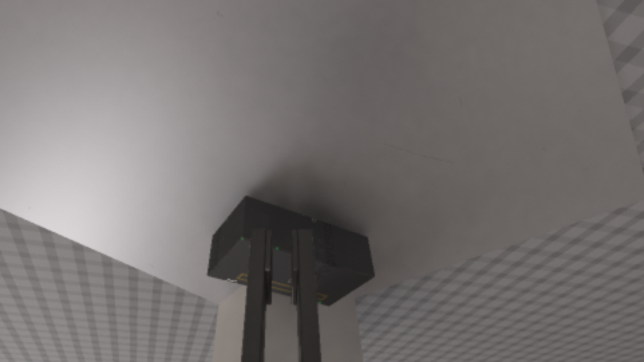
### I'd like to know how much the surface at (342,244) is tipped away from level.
90 degrees

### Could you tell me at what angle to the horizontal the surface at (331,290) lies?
0 degrees

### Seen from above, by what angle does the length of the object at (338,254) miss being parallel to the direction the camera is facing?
52 degrees

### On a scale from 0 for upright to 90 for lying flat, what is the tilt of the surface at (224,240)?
0 degrees

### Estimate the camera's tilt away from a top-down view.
50 degrees

